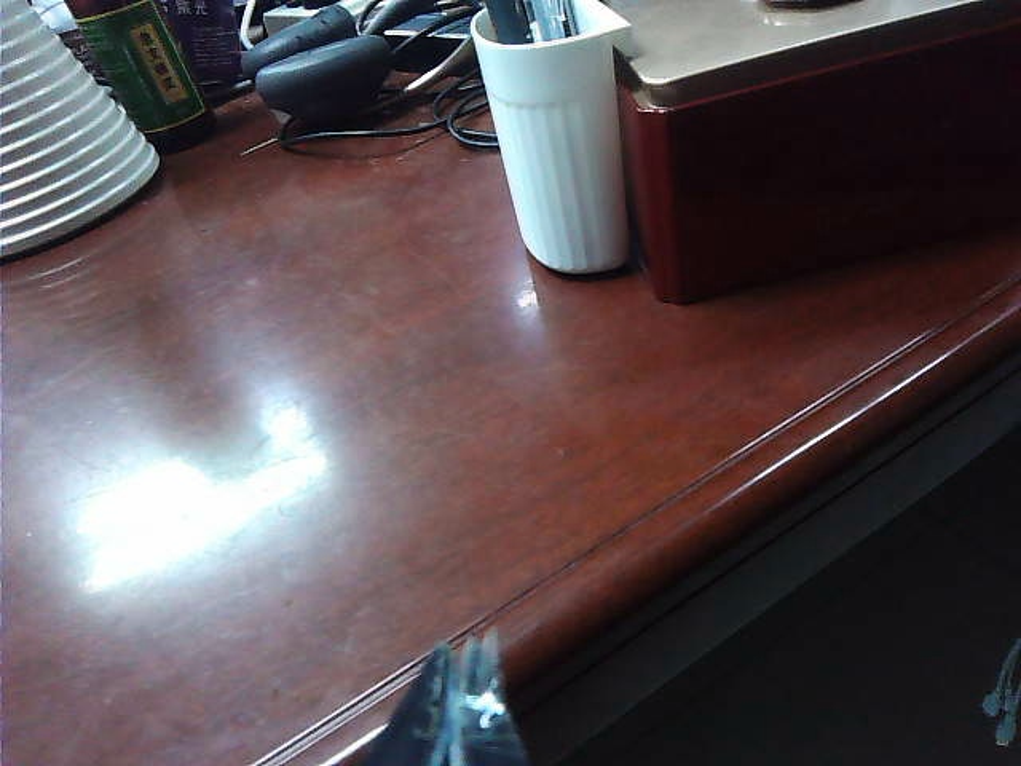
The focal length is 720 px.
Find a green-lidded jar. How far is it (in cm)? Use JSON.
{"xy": [125, 32], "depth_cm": 52.4}
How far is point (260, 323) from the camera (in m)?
0.362
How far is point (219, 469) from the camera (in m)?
0.283
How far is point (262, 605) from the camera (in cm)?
22.9
